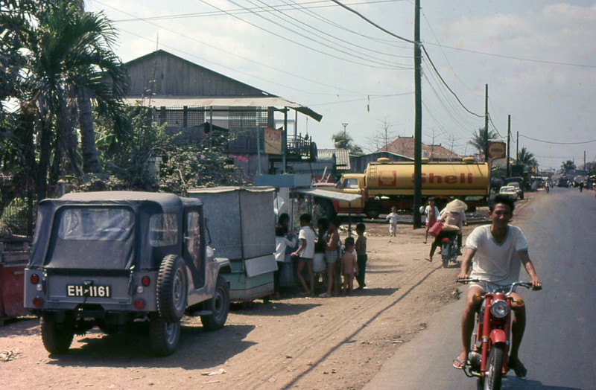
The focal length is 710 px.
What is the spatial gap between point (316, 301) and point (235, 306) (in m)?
1.77

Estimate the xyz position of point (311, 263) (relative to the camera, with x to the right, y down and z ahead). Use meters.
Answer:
(0.28, 1.38, 14.38)

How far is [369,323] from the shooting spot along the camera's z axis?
35.8 ft

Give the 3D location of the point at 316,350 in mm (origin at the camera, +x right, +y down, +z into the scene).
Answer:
(228, 1944, 8906)

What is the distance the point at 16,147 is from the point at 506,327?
9343 mm

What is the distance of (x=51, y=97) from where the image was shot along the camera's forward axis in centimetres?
1212

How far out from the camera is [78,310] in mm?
8289

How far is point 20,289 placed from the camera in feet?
35.0

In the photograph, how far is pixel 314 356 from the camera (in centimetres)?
855

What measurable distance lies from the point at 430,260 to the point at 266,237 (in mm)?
7754

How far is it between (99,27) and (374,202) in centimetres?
2700

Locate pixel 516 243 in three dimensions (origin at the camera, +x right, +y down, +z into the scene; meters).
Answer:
(2.00, 0.45, 6.49)

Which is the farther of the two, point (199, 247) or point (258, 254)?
point (258, 254)

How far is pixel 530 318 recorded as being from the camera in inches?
416

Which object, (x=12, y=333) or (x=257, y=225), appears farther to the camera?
(x=257, y=225)

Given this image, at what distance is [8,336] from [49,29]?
557 centimetres

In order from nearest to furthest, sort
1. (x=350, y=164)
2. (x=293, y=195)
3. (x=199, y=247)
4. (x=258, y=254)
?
1. (x=199, y=247)
2. (x=258, y=254)
3. (x=293, y=195)
4. (x=350, y=164)

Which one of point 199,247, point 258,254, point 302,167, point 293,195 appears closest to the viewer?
point 199,247

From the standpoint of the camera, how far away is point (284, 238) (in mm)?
14289

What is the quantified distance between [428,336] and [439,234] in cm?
908

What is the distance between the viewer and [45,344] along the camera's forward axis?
28.0 feet

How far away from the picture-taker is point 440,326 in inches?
404

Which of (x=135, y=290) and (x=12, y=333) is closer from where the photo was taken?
(x=135, y=290)
